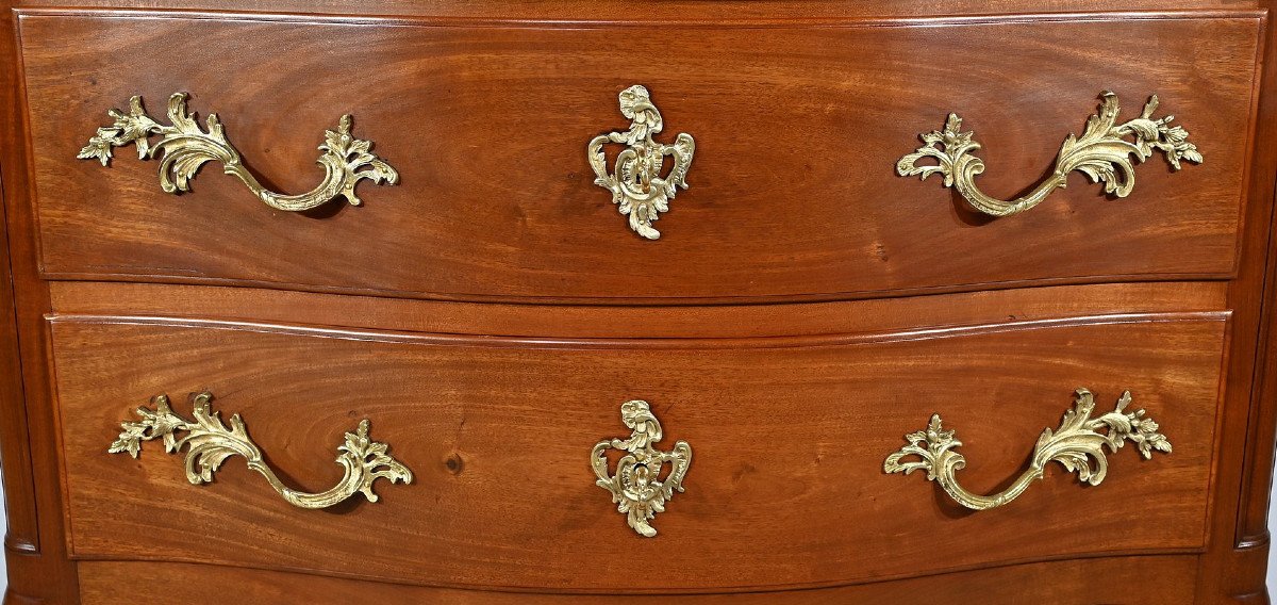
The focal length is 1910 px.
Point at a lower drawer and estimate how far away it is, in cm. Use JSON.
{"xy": [569, 394], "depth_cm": 124.2}
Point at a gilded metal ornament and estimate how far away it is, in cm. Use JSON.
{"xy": [217, 148], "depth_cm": 119.6}
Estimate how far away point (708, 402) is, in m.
1.246
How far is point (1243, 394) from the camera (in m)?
1.309
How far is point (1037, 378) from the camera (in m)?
1.275
